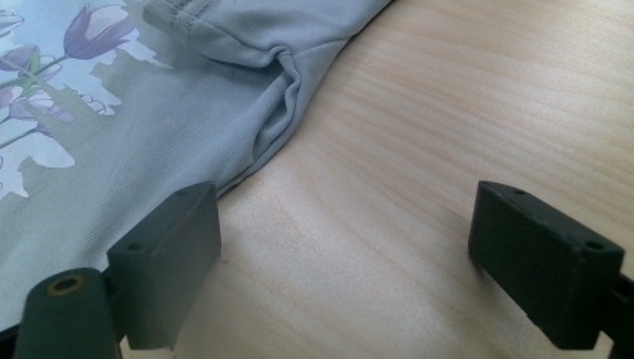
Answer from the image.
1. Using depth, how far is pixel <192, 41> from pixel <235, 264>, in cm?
The estimated distance from pixel <235, 264> to pixel <192, 41> is 8.1 centimeters.
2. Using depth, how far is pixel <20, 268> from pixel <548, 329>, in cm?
The estimated distance from pixel <548, 329> to pixel <20, 268> is 13.9 centimeters.
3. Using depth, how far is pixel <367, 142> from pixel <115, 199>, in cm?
The estimated distance from pixel <115, 199> to pixel <367, 142> is 8.7 centimeters.
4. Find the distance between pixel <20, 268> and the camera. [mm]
The camera is separated from pixel <20, 268> by 97 millimeters.
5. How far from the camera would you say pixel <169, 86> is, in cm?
Pixel <169, 86> lies at roughly 12.7 centimeters from the camera.
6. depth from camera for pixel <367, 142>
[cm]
The estimated depth of pixel <367, 142> from the camera is 12.2 centimeters.
